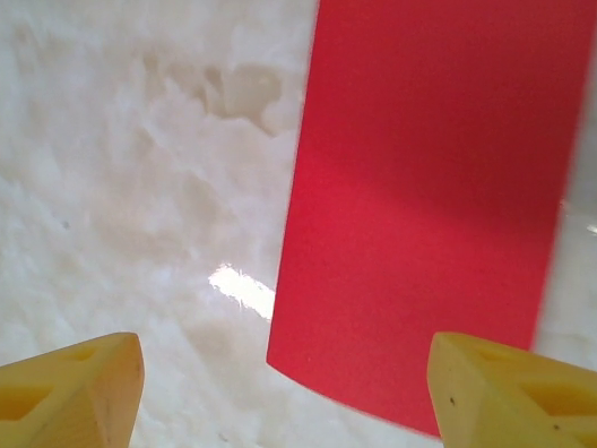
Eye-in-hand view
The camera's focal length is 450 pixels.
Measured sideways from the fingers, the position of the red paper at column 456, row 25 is 6.1 centimeters right.
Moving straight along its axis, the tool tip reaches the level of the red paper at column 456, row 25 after 9.7 centimeters.
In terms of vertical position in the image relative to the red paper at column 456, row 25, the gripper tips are further down.
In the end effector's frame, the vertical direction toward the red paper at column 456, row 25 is up.
